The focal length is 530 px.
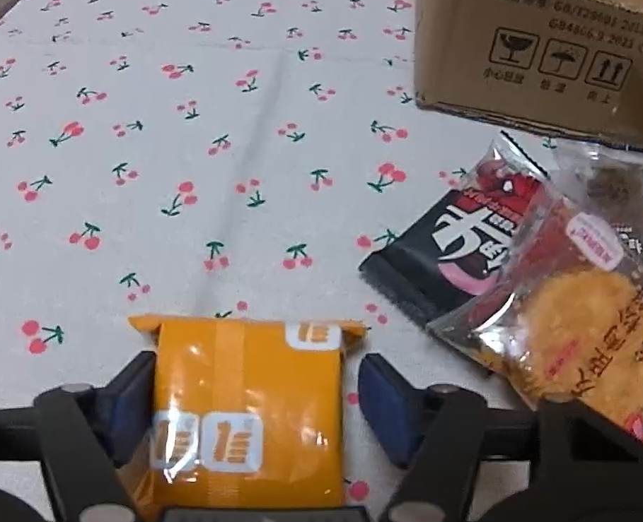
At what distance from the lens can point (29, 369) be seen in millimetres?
156

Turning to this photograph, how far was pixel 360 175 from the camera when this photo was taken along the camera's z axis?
21.3 cm

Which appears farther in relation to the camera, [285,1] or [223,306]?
[285,1]

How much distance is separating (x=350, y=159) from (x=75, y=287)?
122mm

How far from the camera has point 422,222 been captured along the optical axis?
18.2 cm

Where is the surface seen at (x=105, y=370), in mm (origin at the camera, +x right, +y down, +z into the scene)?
(-70, 37, 159)

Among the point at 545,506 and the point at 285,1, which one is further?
the point at 285,1

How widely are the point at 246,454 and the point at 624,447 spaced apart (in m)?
0.088

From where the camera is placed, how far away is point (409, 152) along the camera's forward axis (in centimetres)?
22.3

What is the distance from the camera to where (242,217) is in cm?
19.7

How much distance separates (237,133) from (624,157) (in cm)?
18.3

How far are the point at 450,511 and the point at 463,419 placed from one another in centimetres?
2.7

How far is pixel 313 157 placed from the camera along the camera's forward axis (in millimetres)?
217

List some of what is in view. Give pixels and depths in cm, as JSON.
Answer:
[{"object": "small orange packet", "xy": [247, 421], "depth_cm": 12.9}, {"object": "cardboard box", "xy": [586, 67], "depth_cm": 20.3}, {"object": "cherry-print tablecloth", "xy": [126, 82], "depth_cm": 24.1}]

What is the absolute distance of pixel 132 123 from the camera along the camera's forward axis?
224 millimetres

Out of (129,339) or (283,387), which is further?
(129,339)

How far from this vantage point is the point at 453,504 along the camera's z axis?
66 mm

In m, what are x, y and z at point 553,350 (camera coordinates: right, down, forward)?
(0.069, 0.027, 0.144)
